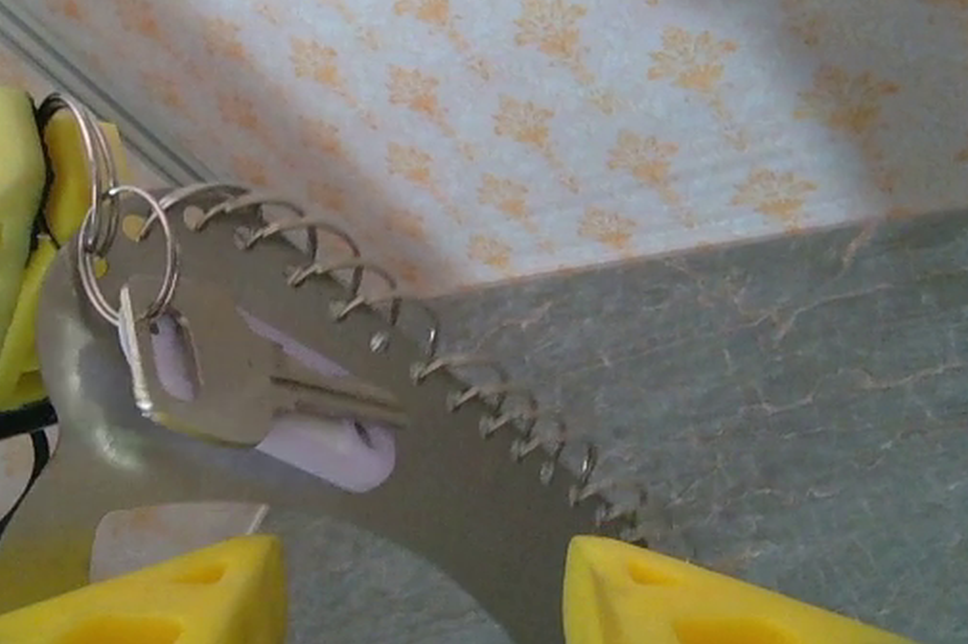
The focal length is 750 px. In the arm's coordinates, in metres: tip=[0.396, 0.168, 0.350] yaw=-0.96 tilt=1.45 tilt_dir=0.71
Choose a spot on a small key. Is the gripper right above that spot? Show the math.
Small key: at (292, 393)
Where the gripper would land: below the picture
Error right in the picture: about -0.007 m
Error up in the picture: about 0.021 m
Picture right, in the arm's axes = (cos(yaw), sin(yaw)) = (cos(-0.96), sin(-0.96)) = (0.574, -0.819)
Picture up, in the arm's axes = (-sin(yaw), cos(yaw)) = (0.819, 0.574)
Move = error right * picture right + error up * picture up = -0.007 * (0.574, -0.819) + 0.021 * (0.819, 0.574) = (0.013, 0.018) m
Target = tip + move = (0.396, 0.168) + (0.013, 0.018) = (0.409, 0.186) m
Distance to move = sqrt(0.013^2 + 0.018^2) = 0.022 m
Lined up (within 0.02 m)? 0.022 >= 0.02, so no
